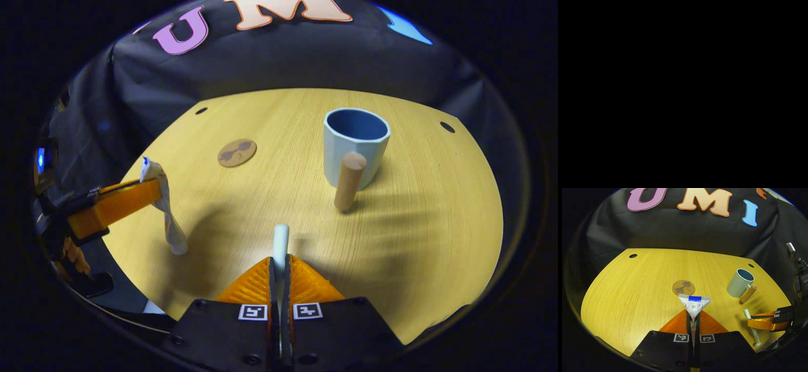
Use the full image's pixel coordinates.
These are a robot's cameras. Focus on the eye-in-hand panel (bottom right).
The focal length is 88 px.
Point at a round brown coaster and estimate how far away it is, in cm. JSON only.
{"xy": [683, 287], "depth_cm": 30.3}
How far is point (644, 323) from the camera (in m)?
0.165
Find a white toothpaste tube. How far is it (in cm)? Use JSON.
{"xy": [695, 302], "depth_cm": 12.6}
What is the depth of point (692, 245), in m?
0.571
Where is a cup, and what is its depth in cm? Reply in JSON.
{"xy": [740, 283], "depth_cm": 25.3}
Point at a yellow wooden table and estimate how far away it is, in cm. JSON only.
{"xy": [628, 292], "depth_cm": 23.0}
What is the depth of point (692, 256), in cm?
53.9
